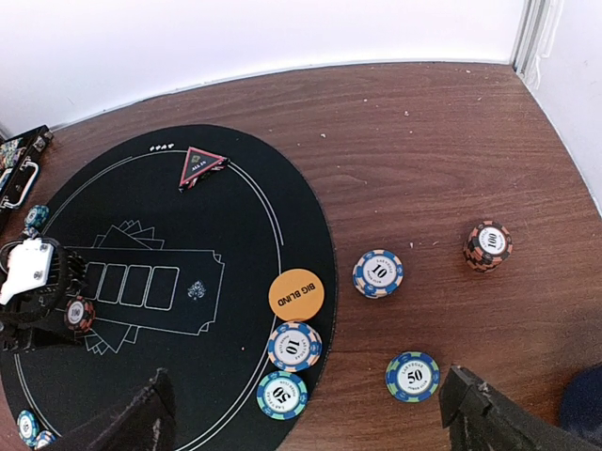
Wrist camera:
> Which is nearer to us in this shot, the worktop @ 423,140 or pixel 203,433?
pixel 203,433
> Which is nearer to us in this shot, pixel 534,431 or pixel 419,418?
pixel 534,431
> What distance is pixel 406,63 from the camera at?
44.1cm
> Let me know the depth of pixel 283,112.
40.9cm
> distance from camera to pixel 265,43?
44.9cm
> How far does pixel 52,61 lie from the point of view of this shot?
41.7cm
